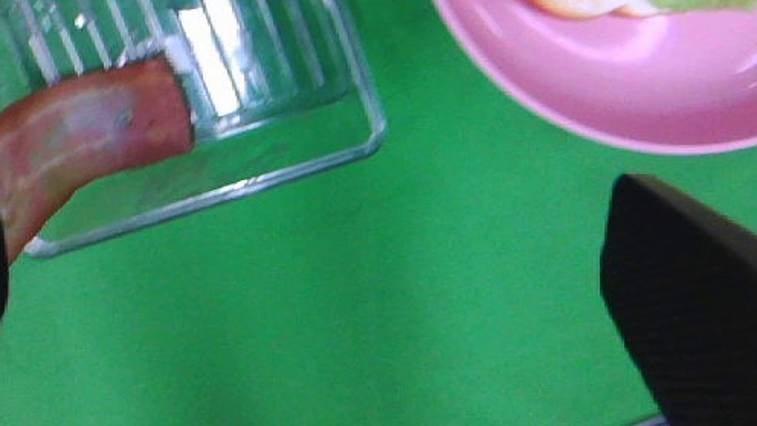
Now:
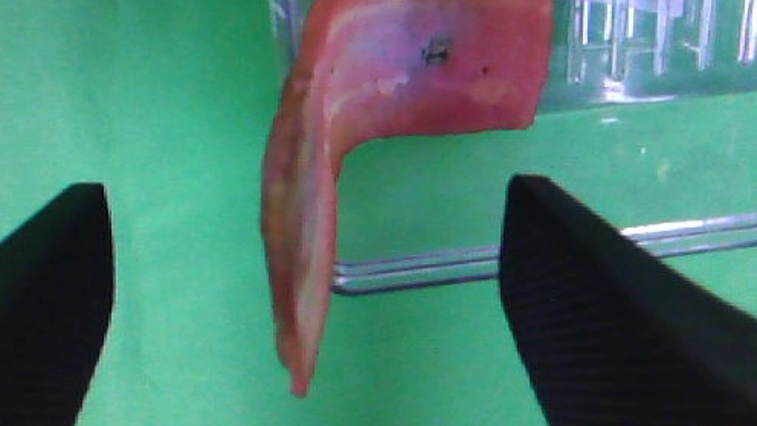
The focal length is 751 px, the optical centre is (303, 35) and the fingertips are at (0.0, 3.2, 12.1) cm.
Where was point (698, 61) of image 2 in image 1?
[290, 92]
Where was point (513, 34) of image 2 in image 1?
[158, 98]
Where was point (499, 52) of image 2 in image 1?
[155, 110]
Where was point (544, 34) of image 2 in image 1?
[175, 94]
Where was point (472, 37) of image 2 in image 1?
[137, 105]
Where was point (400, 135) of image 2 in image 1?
[117, 172]
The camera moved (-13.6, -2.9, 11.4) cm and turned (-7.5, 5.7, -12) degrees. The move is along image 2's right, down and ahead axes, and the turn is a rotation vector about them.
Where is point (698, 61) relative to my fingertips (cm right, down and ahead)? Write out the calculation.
Match in image 1: (290, 92)
Lens distortion: small
With the camera's turn undone = (290, 92) rotated by (7.5, -5.7, 12) degrees = (214, -18)
Disparity in x = 214 - 698 = -484 px
Pixels from centre = 214 - 303 = -89 px
Depth = (focal length * move right - pixels from centre * move ahead) / disparity = (751 * (-13.6) - (-89) * 11.4) / (-484) = (-10213.6 - (-1014.6)) / (-484) = -9199 / (-484) = 19.0 cm
Right of the camera = (x - centre x) * depth / focal length = (698 - 303) * 19.0 / 751 = 10.0 cm
Down from the camera = (y - centre y) * depth / focal length = (61 - 35) * 19.0 / 751 = 0.7 cm
From the fingertips = (right, down, depth) - fingertips = (10.0, 0.7, 19.0) - (0.0, 3.2, 12.1) = (10.0, -2.5, 6.9) cm
Between the fingers? no
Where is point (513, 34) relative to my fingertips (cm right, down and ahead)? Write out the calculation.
Match in image 1: (158, 98)
Lens distortion: small
With the camera's turn undone = (158, 98) rotated by (7.5, -5.7, 12) degrees = (79, -40)
Disparity in x = 79 - 513 = -434 px
Pixels from centre = 79 - 303 = -224 px
Depth = (focal length * move right - pixels from centre * move ahead) / disparity = (751 * (-13.6) - (-224) * 11.4) / (-434) = (-10213.6 - (-2553.6)) / (-434) = -7660 / (-434) = 17.6 cm
Right of the camera = (x - centre x) * depth / focal length = (513 - 303) * 17.6 / 751 = 4.9 cm
Down from the camera = (y - centre y) * depth / focal length = (34 - 35) * 17.6 / 751 = 0.0 cm
From the fingertips = (right, down, depth) - fingertips = (4.9, 0.0, 17.6) - (0.0, 3.2, 12.1) = (4.9, -3.2, 5.5) cm
Between the fingers? no
